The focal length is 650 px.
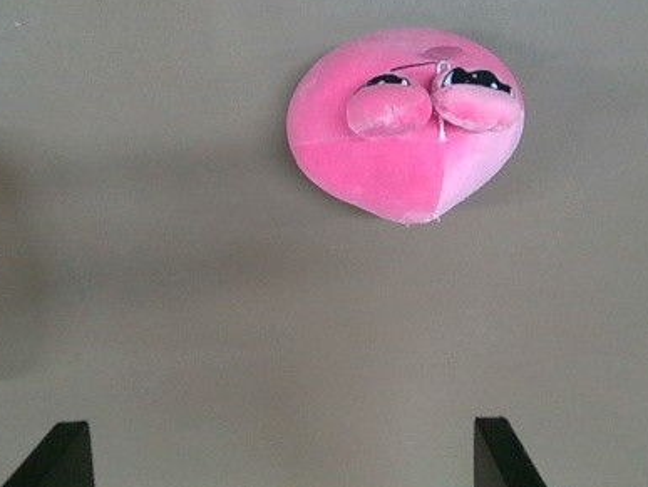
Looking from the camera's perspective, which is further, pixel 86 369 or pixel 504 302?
pixel 86 369

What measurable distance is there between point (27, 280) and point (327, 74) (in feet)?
1.243

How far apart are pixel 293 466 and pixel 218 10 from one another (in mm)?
467

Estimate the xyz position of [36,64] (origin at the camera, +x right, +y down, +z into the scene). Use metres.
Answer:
(-0.263, -0.163, 0.579)

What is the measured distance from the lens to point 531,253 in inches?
24.32

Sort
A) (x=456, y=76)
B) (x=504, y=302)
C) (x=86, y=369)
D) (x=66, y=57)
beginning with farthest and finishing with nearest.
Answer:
(x=86, y=369) > (x=504, y=302) > (x=66, y=57) > (x=456, y=76)

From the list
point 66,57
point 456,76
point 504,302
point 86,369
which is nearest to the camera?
point 456,76

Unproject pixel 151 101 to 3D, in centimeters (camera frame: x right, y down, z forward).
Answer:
(-15.8, -13.1, 58.6)

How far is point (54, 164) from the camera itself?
60.8 centimetres

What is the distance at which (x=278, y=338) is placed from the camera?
0.656 metres

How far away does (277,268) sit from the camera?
633 millimetres

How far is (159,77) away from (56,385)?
34.1 cm

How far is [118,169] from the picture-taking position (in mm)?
607

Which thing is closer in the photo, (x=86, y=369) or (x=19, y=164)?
(x=19, y=164)

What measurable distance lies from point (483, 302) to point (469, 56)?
0.268 meters

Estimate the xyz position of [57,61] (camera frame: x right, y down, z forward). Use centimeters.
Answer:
(-24.2, -16.6, 57.7)

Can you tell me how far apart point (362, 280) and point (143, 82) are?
0.276 m

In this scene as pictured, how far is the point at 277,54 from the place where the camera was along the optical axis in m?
0.568

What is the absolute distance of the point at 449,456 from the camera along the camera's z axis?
27.24 inches

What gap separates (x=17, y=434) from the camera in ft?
2.308

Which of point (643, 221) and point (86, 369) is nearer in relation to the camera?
point (643, 221)

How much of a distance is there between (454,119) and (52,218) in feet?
1.351

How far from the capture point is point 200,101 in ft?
1.916
